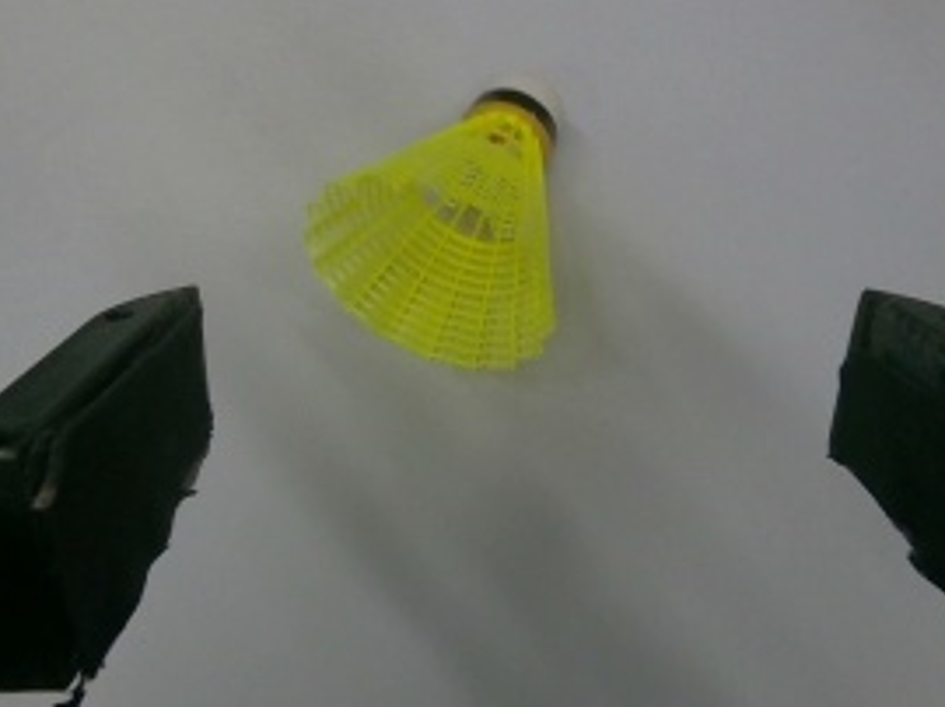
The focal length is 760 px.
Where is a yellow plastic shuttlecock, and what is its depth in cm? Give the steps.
Pixel: (425, 236)
Endpoints: (310, 222), (548, 226)
Size in the image = √((548 - 310)² + (226 - 222)²) = 238 px
Physical size ≈ 6.6 cm
Depth = focal length × physical size / size in the image = 760 × 6.6 / 238 = 21.1 cm
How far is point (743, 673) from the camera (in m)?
0.181
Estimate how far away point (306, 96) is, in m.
0.231
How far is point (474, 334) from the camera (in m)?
0.206
